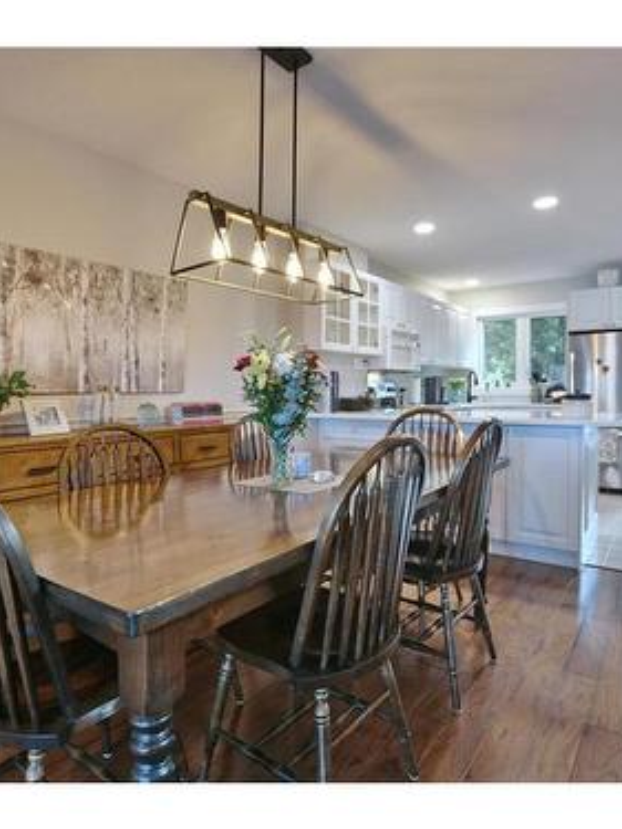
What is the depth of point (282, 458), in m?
1.964
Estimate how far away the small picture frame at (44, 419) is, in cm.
251.8
